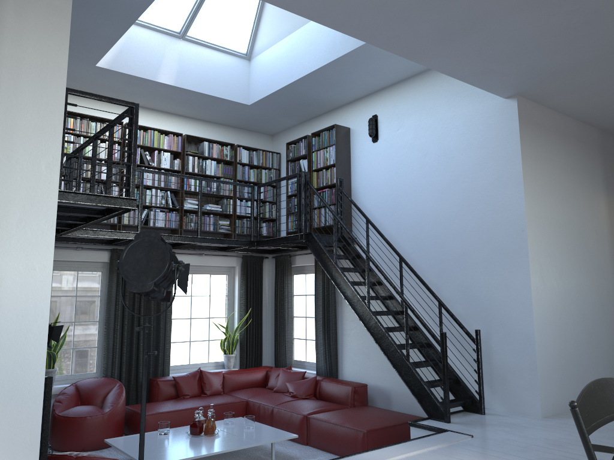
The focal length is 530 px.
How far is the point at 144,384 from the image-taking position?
3077 mm

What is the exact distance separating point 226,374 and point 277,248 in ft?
6.53

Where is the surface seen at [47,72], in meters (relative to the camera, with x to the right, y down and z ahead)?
(-1.34, -0.70, 2.74)

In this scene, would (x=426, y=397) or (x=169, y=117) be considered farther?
(x=169, y=117)

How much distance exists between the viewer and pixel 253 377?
8.00m

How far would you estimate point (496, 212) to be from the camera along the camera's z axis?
5753mm

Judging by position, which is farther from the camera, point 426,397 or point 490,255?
point 490,255

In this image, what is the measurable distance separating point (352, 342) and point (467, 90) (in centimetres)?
363

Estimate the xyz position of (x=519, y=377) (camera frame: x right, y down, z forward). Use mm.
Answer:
(2148, 1702, 5368)

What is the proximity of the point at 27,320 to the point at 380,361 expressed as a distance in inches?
201

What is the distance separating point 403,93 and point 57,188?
205 inches

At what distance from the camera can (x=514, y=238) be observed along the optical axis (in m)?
5.56

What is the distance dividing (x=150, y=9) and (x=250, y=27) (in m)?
1.40

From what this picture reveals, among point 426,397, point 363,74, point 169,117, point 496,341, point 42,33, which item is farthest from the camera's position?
point 169,117

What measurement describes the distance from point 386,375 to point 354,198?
7.95 feet

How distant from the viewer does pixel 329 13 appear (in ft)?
13.3

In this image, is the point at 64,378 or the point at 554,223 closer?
the point at 554,223

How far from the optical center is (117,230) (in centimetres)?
651

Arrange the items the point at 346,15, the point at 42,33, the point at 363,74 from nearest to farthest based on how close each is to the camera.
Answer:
the point at 42,33, the point at 346,15, the point at 363,74

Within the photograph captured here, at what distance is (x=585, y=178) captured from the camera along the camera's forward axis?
255 inches

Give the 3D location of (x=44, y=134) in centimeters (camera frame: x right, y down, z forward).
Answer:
(-133, -38, 269)

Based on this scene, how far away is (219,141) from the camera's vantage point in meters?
8.36

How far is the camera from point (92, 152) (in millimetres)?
5397
